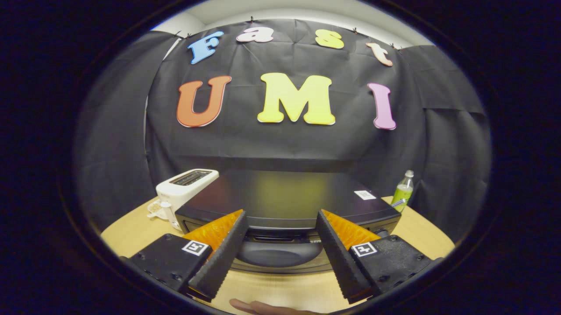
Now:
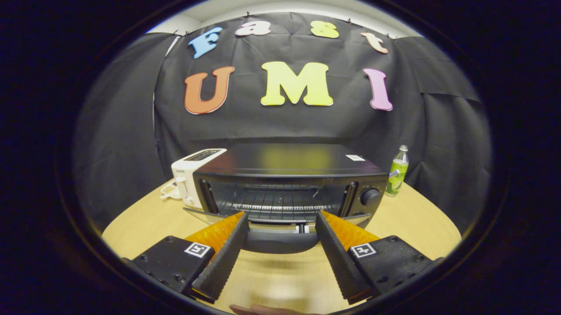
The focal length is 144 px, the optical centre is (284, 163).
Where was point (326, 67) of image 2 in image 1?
[329, 81]
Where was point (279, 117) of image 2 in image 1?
[276, 136]
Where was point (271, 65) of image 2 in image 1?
[271, 77]
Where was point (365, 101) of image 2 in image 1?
[368, 119]
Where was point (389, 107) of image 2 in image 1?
[392, 126]
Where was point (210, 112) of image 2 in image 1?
[203, 126]
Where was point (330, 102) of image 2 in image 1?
[332, 121]
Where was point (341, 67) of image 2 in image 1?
[344, 81]
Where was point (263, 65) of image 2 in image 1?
[262, 76]
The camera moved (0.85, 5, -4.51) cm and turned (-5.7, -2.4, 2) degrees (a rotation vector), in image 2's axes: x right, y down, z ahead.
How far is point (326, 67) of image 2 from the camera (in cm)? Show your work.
In image 1: (329, 81)
Lens distortion: too large to triangulate
Estimated depth ≈ 56.0 cm
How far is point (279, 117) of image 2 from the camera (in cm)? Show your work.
In image 1: (276, 136)
Lens distortion: too large to triangulate
Estimated depth ≈ 59.8 cm
